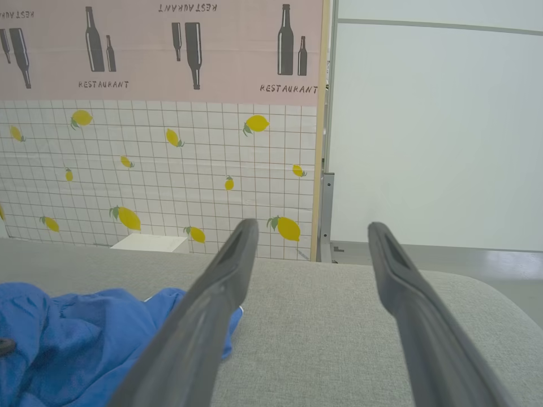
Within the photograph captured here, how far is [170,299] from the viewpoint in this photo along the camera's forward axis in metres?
0.331

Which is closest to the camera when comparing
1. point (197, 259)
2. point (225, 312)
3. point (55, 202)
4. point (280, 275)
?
point (225, 312)

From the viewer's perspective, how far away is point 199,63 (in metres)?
0.859

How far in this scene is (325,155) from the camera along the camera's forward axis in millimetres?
1022

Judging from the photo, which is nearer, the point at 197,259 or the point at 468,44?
the point at 197,259

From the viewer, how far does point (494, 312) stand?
345mm

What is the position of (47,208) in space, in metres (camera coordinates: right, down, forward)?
(-0.840, 0.018, 1.130)

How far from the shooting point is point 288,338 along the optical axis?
1.028 ft

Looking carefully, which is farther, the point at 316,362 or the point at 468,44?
the point at 468,44

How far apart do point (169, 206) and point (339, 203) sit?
2.061ft

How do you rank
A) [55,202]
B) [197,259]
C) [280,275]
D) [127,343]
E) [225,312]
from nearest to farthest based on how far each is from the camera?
[225,312]
[127,343]
[280,275]
[197,259]
[55,202]

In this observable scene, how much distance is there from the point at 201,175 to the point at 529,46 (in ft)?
3.836

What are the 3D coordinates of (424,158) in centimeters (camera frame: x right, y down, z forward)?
(56.2, -16.7, 97.8)

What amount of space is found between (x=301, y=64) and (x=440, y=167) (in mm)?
626

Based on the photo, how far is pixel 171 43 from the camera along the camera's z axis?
2.795 feet

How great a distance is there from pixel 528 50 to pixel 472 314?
99.0cm

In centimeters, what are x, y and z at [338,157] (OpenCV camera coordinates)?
(25.3, -17.2, 103.6)

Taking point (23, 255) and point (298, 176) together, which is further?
point (298, 176)

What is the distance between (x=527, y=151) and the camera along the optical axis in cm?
90.3

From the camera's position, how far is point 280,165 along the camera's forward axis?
915 millimetres

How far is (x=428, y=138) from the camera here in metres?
0.955

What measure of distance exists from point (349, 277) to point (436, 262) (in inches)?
35.36

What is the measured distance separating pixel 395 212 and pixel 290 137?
0.522 meters
